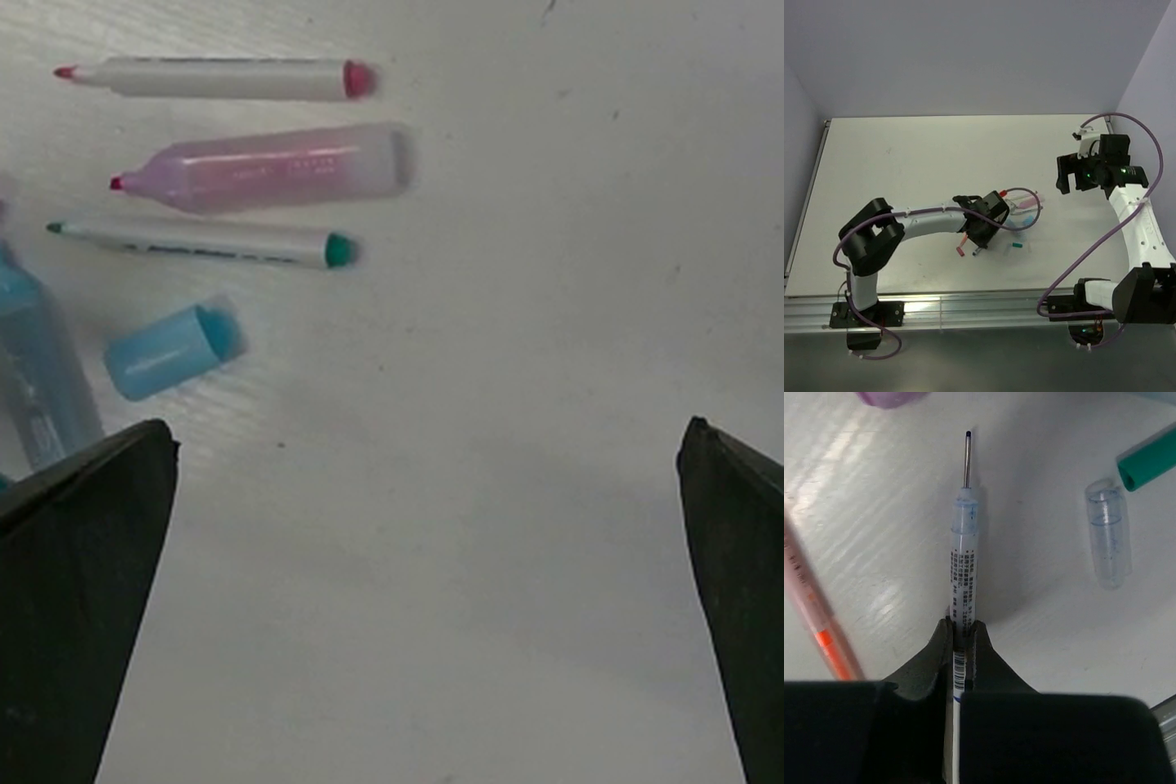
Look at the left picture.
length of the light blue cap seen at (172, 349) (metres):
0.049
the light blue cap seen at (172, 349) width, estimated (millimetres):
25
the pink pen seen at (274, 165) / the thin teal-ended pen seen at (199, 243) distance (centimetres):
4.0
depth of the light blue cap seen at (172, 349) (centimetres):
31.8
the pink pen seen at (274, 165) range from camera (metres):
0.313
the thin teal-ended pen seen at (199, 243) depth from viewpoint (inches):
12.6
